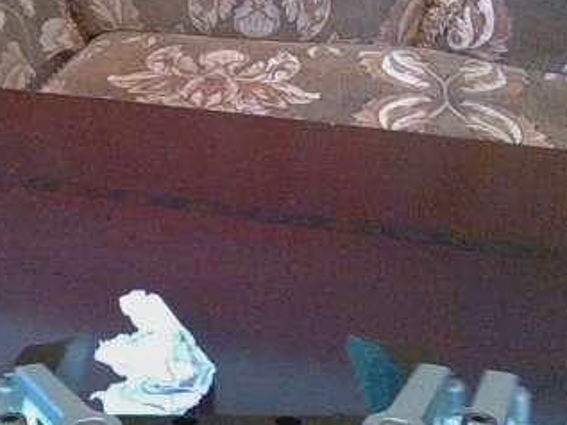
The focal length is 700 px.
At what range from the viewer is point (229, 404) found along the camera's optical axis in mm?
230

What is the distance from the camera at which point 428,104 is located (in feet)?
3.60

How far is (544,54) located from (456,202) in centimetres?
96.7

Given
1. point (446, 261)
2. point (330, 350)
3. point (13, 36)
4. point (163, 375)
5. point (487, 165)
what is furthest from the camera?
point (13, 36)

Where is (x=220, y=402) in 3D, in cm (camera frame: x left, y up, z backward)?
(2.1, -6.2, -23.0)

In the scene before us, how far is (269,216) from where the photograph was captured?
0.981 feet

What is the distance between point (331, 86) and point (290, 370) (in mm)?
919

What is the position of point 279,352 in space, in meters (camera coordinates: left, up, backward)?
(0.002, -0.049, -0.246)

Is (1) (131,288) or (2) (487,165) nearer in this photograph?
(1) (131,288)

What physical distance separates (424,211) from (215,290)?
0.10m

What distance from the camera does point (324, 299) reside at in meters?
0.27

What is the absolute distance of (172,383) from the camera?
0.711ft

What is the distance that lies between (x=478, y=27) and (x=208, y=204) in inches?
39.52

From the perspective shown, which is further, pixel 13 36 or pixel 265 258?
pixel 13 36

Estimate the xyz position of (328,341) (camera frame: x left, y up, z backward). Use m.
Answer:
(-0.015, -0.045, -0.251)

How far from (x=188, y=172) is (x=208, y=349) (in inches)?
3.96

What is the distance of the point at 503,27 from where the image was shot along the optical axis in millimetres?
1180

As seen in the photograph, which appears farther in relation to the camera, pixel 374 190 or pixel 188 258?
pixel 374 190

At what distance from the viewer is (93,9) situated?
48.65 inches

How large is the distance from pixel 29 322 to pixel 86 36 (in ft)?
3.65

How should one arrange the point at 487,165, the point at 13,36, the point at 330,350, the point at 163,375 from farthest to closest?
the point at 13,36 > the point at 487,165 > the point at 330,350 > the point at 163,375

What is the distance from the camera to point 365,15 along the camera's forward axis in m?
1.23

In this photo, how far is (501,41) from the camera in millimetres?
1188
